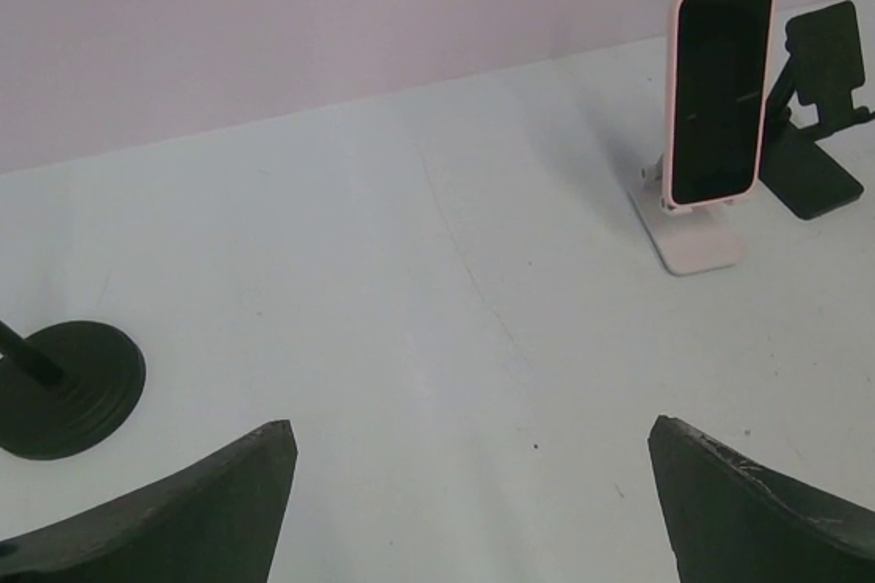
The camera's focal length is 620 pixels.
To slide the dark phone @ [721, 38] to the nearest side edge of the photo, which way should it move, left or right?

right

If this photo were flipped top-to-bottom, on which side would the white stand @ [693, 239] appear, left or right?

right

